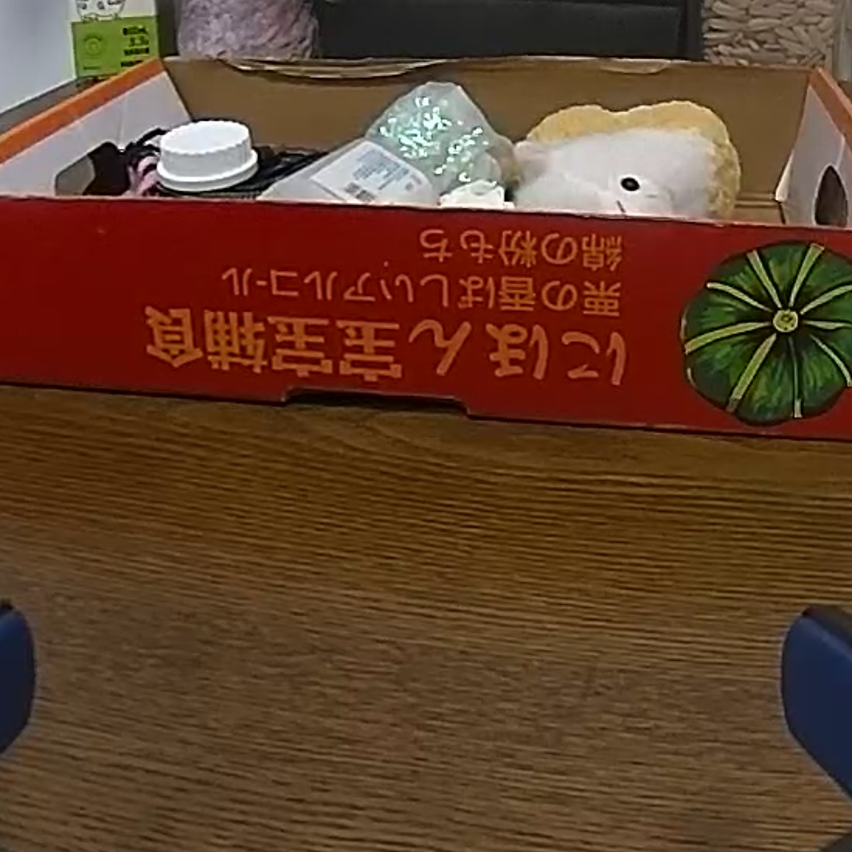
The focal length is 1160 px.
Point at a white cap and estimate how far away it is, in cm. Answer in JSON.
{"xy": [197, 154], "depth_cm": 46.1}
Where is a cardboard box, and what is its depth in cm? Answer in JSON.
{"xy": [776, 315], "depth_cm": 33.7}
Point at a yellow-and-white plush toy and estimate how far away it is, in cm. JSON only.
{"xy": [585, 162], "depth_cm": 42.9}
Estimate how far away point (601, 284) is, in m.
0.342
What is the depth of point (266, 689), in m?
0.264
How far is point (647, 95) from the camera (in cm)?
54.2
